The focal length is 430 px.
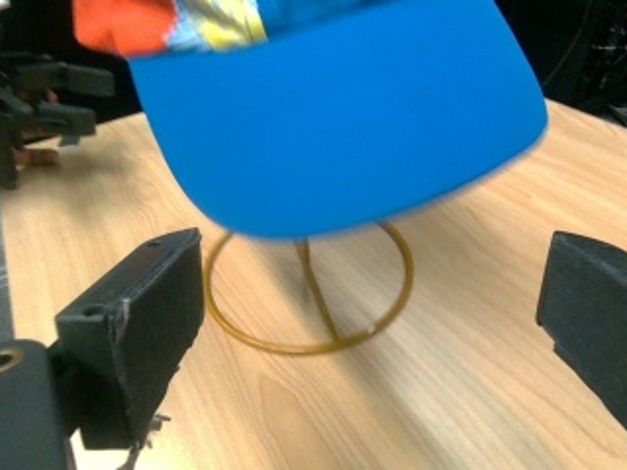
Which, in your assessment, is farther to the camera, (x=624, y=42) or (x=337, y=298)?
(x=624, y=42)

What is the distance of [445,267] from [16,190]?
1.377ft

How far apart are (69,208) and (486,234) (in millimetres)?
377

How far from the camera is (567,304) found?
0.281 feet

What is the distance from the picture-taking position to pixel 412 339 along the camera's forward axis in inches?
10.75

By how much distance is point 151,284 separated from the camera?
0.07m

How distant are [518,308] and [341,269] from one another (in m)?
0.13

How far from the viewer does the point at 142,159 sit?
467 mm

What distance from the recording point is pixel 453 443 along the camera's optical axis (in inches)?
8.76

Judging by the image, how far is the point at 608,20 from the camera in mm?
1472

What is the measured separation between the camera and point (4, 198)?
42.6 centimetres

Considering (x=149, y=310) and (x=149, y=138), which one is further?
(x=149, y=138)

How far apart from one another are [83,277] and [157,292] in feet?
0.99

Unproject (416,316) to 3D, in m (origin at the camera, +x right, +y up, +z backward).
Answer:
(0.070, -0.055, -0.287)

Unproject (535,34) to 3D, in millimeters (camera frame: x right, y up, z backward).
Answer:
(724, 654, -1351)

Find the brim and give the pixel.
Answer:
[345, 126]

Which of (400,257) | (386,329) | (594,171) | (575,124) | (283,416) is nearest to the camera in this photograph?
(283,416)

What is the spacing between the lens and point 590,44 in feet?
4.46
